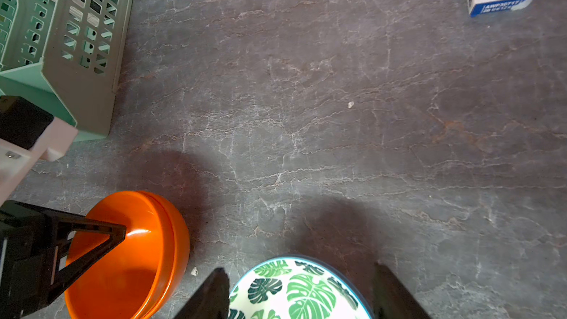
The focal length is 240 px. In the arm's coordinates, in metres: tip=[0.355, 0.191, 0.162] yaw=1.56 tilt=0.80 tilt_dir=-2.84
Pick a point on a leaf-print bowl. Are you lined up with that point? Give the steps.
Leaf-print bowl: at (292, 314)
Spot straight below the gripper: (343, 245)
Offset right in the picture ≈ -0.043 m
Offset up in the picture ≈ -0.051 m
Picture right, in the arm's axes = (cos(yaw), sin(yaw)) = (cos(1.56), sin(1.56)) = (0.011, 1.000)
Picture up, in the arm's axes = (-sin(yaw), cos(yaw)) = (-1.000, 0.011)
Move = offset right * picture right + offset up * picture up = -0.043 * (0.011, 1.000) + (-0.051) * (-1.000, 0.011) = (0.051, -0.044) m
Target = tip + move = (0.355, 0.191) + (0.051, -0.044) = (0.406, 0.147) m
Length of the move = sqrt(0.051^2 + (-0.044)^2) = 0.067 m
Lined up (within 0.02 m)? 0.067 >= 0.02, so no
